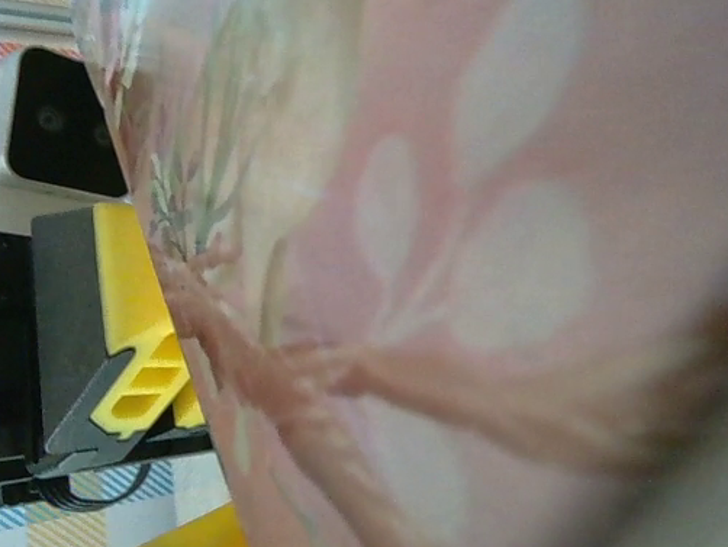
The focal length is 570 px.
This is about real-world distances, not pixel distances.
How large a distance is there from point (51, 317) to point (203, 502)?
17.76 inches

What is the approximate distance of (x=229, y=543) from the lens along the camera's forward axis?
2.77 inches

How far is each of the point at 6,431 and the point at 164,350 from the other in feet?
0.195

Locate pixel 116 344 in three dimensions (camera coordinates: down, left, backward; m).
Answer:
(0.015, 0.051, -0.114)

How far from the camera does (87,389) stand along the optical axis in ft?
0.390

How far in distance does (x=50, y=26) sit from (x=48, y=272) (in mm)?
772

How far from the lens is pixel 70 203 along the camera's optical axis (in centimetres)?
18.7

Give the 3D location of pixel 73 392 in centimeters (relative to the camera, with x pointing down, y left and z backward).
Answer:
(2.6, 6.4, -12.2)

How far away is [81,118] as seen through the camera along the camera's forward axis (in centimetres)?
17.7

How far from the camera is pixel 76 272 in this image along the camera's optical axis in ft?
0.412

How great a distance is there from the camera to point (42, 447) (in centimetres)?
13.9

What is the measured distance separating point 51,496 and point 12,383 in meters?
0.056

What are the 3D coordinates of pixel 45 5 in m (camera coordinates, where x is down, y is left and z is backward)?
(-0.354, 0.420, -0.727)

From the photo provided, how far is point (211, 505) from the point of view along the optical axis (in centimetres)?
50.2

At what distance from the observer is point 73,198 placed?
0.185 m

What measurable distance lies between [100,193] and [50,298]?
62 millimetres

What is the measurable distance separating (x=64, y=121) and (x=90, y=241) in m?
0.073

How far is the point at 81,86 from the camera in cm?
17.5
